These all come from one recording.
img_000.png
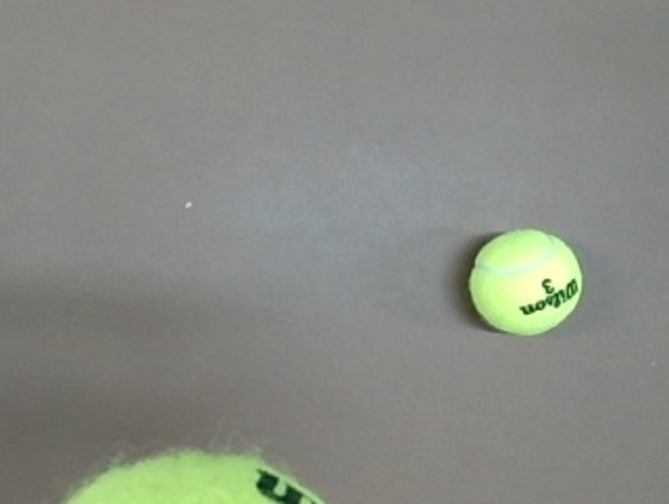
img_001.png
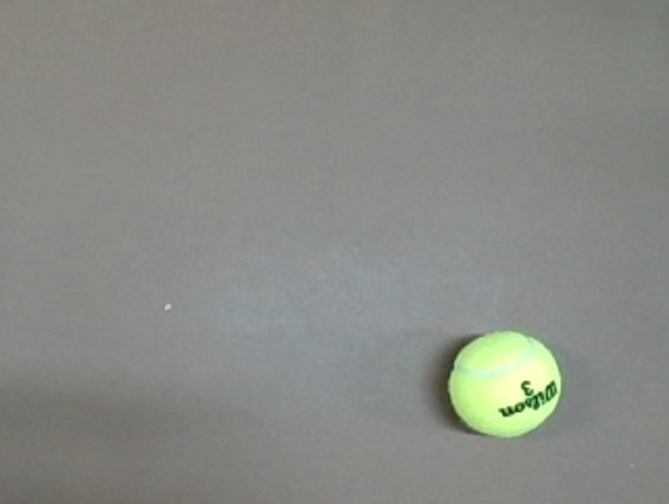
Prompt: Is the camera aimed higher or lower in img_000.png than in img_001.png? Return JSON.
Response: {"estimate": "lower"}

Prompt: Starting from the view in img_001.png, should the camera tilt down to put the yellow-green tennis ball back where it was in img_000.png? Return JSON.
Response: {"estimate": "yes"}

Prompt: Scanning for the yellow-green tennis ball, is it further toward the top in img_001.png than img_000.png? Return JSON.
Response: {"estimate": "no"}

